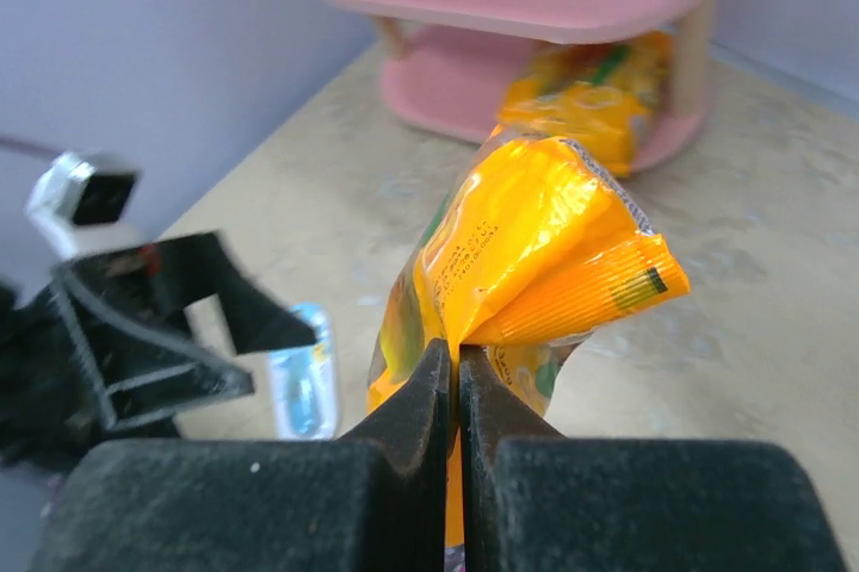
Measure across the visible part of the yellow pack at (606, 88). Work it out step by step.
Actual size ≈ 13.0 cm
Endpoints: (534, 56), (655, 110)
Apparent size = √((655 − 534)² + (110 − 56)²) = 133 px
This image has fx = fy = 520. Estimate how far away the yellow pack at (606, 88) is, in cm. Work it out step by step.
Distance from the camera = focal length × actual size / apparent size = 520 × 13.0 / 133 = 50.8 cm
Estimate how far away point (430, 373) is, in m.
0.11
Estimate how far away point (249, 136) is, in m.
0.74
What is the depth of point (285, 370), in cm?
55.4
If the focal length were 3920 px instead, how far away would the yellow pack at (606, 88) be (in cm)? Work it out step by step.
Distance from the camera = focal length × actual size / apparent size = 3920 × 13.0 / 133 = 383.2 cm
